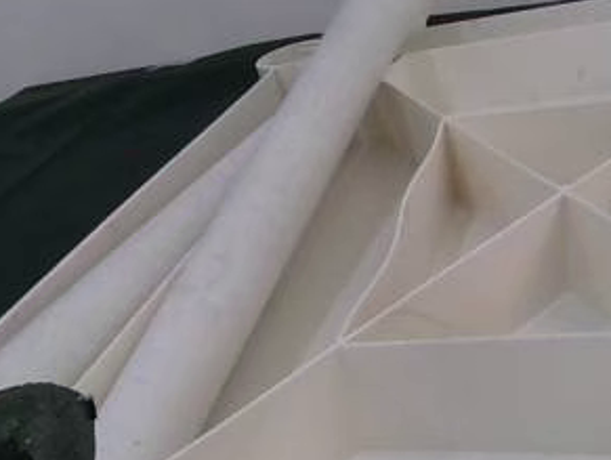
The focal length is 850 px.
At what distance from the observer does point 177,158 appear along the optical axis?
0.35 meters

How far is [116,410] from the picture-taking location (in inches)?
8.66

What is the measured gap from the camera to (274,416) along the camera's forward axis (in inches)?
8.13

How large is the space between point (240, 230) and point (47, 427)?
21.5cm

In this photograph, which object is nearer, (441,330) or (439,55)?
(441,330)

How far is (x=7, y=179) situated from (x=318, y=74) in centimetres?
25.5

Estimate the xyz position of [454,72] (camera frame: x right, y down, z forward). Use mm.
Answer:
(68, -71, 402)

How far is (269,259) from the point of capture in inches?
11.45

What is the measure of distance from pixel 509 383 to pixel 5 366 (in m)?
0.14

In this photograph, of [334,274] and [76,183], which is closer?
[334,274]

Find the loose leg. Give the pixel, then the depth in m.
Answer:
(250, 213), 0.307 m

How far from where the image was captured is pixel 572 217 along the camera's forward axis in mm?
253

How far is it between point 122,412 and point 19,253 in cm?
23.5

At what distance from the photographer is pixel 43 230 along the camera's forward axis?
45.5 centimetres

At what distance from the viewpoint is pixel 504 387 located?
200mm

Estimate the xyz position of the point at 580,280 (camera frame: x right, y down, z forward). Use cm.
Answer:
(7.9, 1.5, 24.7)

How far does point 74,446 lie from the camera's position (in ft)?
0.30
